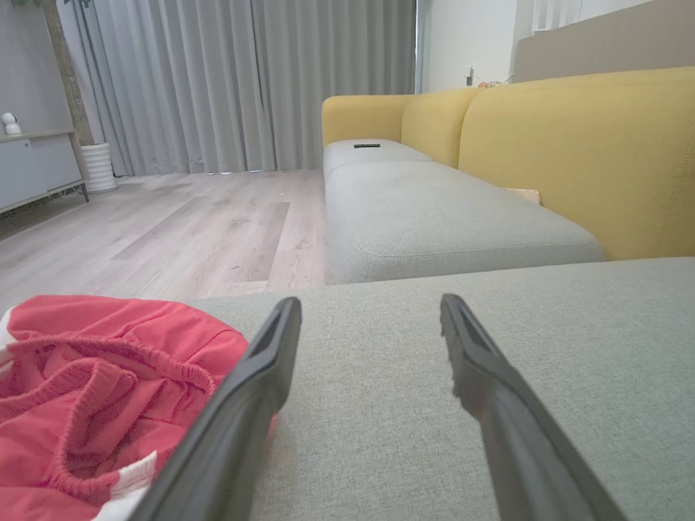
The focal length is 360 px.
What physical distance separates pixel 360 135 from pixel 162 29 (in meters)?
2.123

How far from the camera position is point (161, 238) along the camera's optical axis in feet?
6.219

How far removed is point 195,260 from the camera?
62.79 inches

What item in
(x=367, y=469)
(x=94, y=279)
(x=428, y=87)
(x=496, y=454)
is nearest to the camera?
(x=496, y=454)

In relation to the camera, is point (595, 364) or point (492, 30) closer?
point (595, 364)

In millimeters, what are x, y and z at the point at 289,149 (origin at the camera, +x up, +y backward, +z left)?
(1166, -3800, 598)

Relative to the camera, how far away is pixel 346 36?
3.435 metres

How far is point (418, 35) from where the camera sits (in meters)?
3.405

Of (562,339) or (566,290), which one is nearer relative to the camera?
(562,339)

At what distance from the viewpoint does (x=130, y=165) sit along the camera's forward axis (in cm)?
372.2

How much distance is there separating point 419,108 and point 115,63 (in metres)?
2.934

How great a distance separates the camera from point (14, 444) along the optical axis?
170 mm

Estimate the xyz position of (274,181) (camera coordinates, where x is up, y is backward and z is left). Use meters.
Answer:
(0.720, -3.289, 0.656)

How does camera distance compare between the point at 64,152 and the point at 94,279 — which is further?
the point at 64,152

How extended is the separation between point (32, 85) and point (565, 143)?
3.585 metres

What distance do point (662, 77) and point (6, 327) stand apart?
3.496 ft

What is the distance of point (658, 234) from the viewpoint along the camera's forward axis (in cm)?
66.9

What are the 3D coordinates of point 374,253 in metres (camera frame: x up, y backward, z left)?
(0.014, -0.703, -0.055)

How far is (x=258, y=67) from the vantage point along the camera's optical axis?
3480 millimetres

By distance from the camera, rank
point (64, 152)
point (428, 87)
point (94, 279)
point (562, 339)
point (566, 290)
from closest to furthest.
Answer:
point (562, 339) → point (566, 290) → point (94, 279) → point (64, 152) → point (428, 87)

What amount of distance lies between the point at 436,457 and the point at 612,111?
0.895m

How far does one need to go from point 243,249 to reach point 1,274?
1.011m

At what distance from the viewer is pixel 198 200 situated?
265.4 cm
